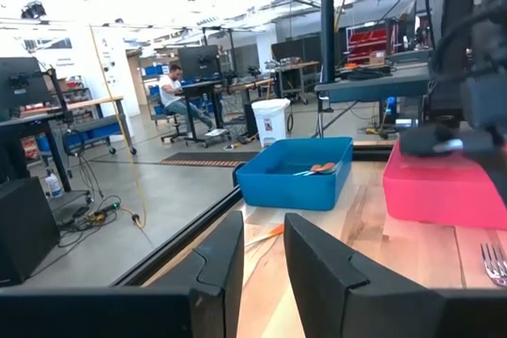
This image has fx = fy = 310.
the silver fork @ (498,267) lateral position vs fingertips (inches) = 11.0 to the right
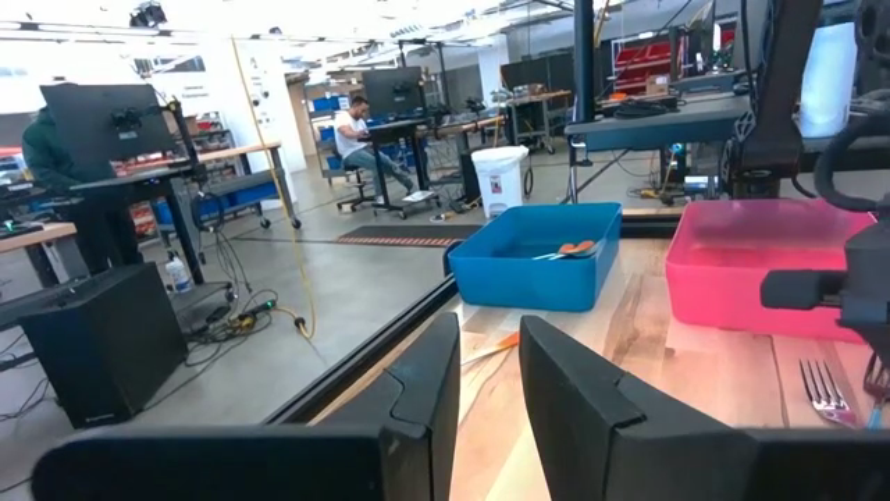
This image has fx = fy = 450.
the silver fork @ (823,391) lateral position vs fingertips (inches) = 10.8 to the right
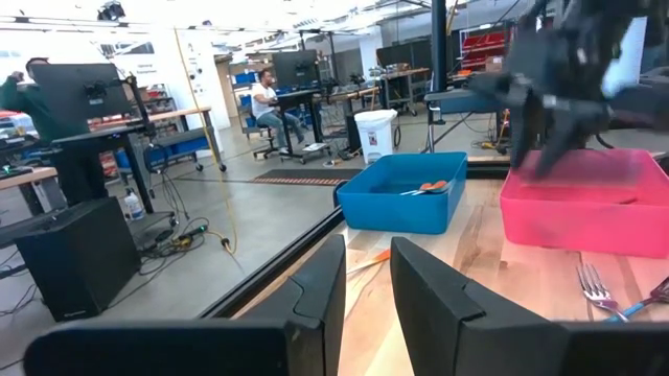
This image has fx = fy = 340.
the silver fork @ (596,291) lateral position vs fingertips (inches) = 10.2 to the right
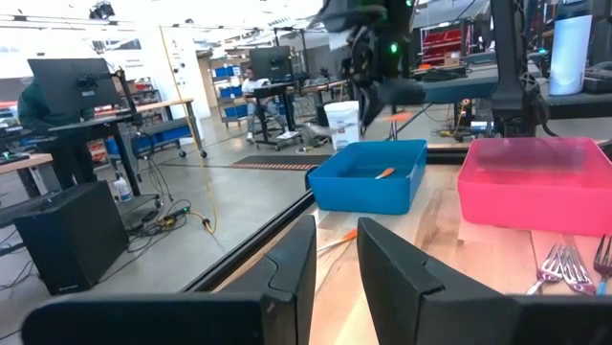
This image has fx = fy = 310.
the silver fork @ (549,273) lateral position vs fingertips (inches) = 10.0 to the right
